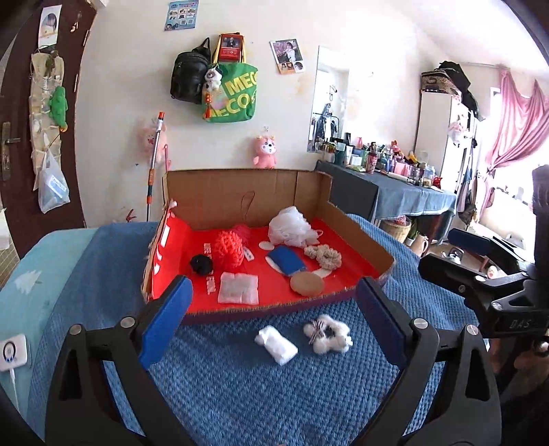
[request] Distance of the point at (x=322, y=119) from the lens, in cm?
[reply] 144.5 cm
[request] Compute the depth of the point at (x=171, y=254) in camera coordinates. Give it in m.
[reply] 0.322 m
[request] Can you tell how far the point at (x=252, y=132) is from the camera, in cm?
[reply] 134.0 cm
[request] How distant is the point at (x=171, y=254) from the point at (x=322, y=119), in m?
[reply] 1.488 m
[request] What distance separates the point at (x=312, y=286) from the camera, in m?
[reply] 0.315 m
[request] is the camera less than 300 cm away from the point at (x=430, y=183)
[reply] yes
